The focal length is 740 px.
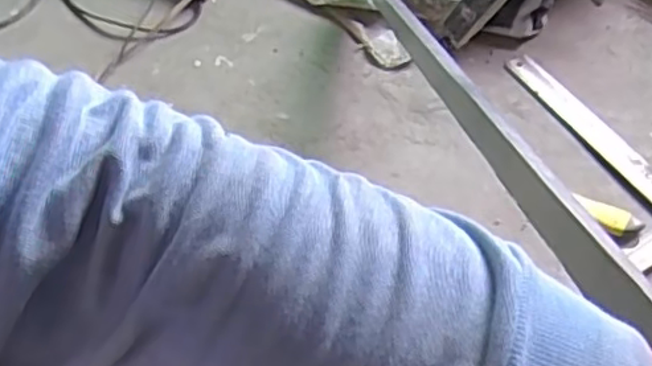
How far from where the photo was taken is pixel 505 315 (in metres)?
0.202

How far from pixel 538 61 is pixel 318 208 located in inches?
33.83

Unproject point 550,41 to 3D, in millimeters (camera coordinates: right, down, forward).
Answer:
(321, -202, 1014)

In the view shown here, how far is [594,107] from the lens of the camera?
3.080 feet

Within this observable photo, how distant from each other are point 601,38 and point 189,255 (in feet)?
3.118

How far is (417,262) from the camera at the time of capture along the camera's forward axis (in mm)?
210

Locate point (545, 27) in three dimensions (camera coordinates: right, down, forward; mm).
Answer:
(319, -227, 1031)

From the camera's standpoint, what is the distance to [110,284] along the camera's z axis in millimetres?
217

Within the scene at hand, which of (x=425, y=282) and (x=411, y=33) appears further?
(x=411, y=33)

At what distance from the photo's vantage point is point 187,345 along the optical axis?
0.206 m

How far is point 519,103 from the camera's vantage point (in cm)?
95.8

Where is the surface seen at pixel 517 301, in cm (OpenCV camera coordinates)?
(5.4, 3.4, 20.4)

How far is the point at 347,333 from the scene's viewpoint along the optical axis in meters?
0.199

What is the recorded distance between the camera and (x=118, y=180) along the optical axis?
20.5 centimetres

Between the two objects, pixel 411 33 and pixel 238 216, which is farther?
pixel 411 33

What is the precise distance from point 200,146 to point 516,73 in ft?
2.775

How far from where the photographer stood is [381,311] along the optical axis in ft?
0.663

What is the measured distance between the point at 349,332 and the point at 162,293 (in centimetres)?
5.1

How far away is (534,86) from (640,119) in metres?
0.146

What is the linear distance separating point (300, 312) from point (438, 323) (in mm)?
38

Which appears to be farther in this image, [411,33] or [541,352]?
[411,33]
